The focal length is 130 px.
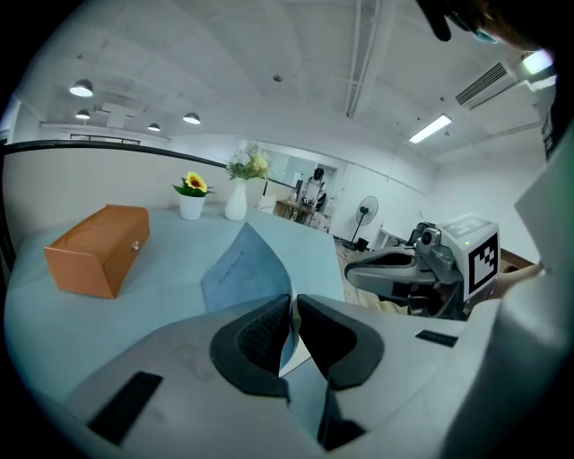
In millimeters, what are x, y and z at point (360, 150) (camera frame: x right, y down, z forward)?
(1844, -2051, 2989)

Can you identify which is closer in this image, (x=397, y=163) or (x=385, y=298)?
(x=385, y=298)

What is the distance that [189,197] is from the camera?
0.43 meters

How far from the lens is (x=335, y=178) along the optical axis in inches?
144.16

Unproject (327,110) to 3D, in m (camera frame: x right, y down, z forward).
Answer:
(1.024, -3.198, 2.895)

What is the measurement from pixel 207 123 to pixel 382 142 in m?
5.44

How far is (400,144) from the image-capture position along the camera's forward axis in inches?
106.45

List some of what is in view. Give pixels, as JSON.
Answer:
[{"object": "raised cover", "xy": [241, 266]}]

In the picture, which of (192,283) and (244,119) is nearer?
(192,283)

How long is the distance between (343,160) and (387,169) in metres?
1.19

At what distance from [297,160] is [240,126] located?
204.0cm

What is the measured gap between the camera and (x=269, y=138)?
11.017ft

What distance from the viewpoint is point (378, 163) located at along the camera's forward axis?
296.9cm

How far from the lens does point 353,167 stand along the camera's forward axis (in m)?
3.17

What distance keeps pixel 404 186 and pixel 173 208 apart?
4515mm

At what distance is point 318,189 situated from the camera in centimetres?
276.9

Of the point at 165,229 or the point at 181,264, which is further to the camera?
the point at 165,229

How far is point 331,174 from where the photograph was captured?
375.6 cm
